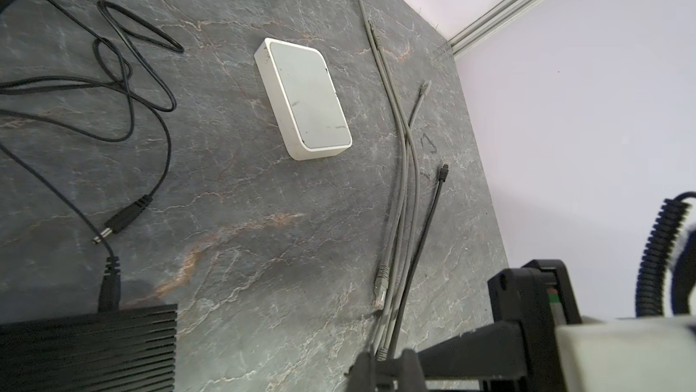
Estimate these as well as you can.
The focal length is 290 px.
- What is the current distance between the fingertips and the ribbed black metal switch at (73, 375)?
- About 13.9 centimetres.
